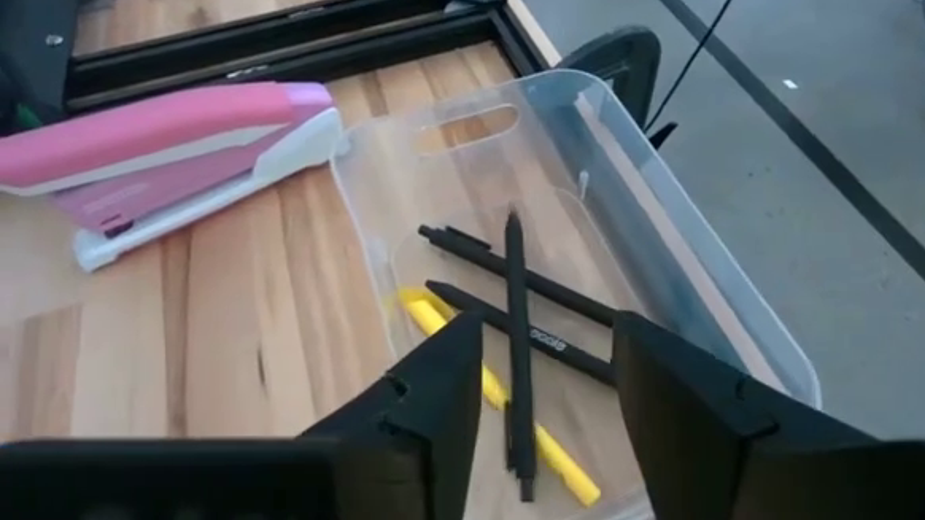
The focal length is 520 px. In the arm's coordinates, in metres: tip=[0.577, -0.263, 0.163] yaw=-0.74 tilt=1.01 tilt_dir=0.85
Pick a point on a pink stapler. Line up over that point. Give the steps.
Pink stapler: at (177, 150)
Spot straight below the gripper: (537, 485)
Error right in the picture: about -0.190 m
Error up in the picture: about 0.154 m
Picture right, in the arm's axes = (cos(yaw), sin(yaw)) = (cos(-0.74), sin(-0.74)) = (0.738, -0.674)
Picture up, in the arm's axes = (-sin(yaw), cos(yaw)) = (0.674, 0.738)
Move = error right * picture right + error up * picture up = -0.190 * (0.738, -0.674) + 0.154 * (0.674, 0.738) = (-0.036, 0.242) m
Goal = tip + move = (0.577, -0.263) + (-0.036, 0.242) = (0.541, -0.021) m
Distance to move = sqrt((-0.036)^2 + 0.242^2) = 0.245 m
Lined up before moving (within 0.02 m)? 0.245 >= 0.02, so no
